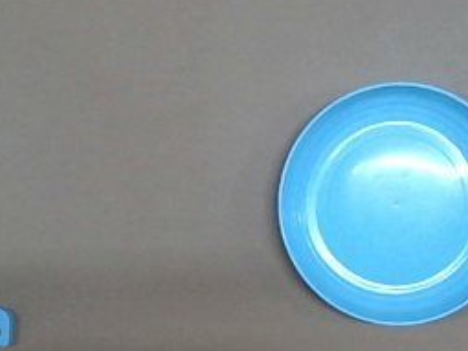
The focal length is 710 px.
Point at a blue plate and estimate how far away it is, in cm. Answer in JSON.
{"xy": [397, 192], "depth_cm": 59.4}
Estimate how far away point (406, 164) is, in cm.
59.2
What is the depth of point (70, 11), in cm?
58.8
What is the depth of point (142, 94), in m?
0.593
